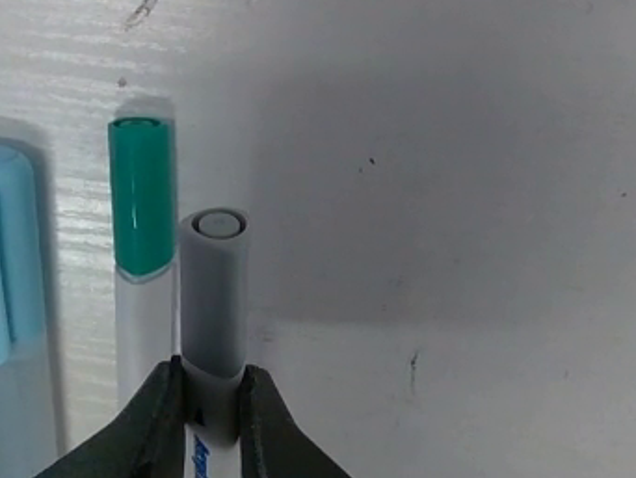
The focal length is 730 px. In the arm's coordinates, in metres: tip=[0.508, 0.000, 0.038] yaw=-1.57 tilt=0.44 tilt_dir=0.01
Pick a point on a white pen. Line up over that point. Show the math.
White pen: pixel (214, 237)
Spot straight below the gripper: (217, 383)
Error right in the image ≈ 0.000 m
Error up in the image ≈ 0.034 m
Image right, in the arm's axes = (cos(yaw), sin(yaw)) = (cos(-1.57), sin(-1.57)) = (0.001, -1.000)
Image up, in the arm's axes = (-sin(yaw), cos(yaw)) = (1.000, 0.001)
Move = error right * image right + error up * image up = 0.000 * (0.001, -1.000) + 0.034 * (1.000, 0.001) = (0.034, 0.000) m
New position = tip + move = (0.508, 0.000) + (0.034, 0.000) = (0.542, 0.000) m
Distance to move = sqrt(0.034^2 + 0.000^2) = 0.034 m
Lined up before moving (within 0.02 m)? 0.034 >= 0.02, so no
